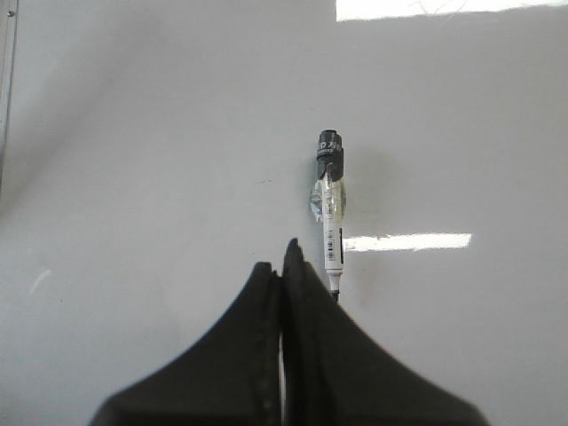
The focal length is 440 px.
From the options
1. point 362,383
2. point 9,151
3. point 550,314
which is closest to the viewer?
point 362,383

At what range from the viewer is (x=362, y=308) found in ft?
1.162

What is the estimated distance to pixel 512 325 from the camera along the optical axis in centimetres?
34.9

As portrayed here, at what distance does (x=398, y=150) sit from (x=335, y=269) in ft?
0.389

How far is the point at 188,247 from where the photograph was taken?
364 mm

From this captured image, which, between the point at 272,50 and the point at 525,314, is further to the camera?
the point at 272,50

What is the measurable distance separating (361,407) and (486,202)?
35.3cm

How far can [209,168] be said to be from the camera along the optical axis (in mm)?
376

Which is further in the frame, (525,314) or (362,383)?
(525,314)

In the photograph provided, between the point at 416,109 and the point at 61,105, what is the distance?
31.0 cm

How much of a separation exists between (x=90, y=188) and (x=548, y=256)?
382 millimetres

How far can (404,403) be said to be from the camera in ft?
0.180

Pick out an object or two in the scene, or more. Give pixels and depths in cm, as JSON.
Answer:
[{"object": "board", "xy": [7, 89], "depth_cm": 38.6}]

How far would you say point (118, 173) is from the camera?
37.5cm

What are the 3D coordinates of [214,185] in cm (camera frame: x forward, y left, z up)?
(37.4, 6.0, 0.9)

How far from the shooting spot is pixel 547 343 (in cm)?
34.6

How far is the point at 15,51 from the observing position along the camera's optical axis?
1.296 ft

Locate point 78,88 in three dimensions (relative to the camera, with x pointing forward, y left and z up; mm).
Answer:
(389, 182, 94)
